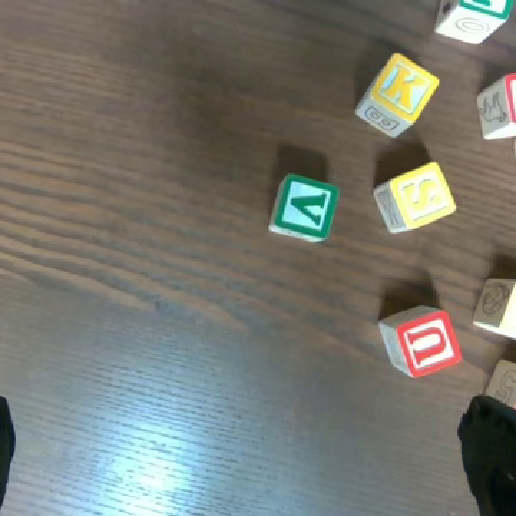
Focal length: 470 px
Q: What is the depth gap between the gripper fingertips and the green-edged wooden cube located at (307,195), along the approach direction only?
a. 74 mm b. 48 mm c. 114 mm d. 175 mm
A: d
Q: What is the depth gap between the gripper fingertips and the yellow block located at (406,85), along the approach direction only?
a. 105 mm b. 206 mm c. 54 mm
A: b
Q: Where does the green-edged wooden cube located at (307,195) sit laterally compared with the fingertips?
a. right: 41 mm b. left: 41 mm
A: a
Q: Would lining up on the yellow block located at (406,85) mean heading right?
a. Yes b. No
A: a
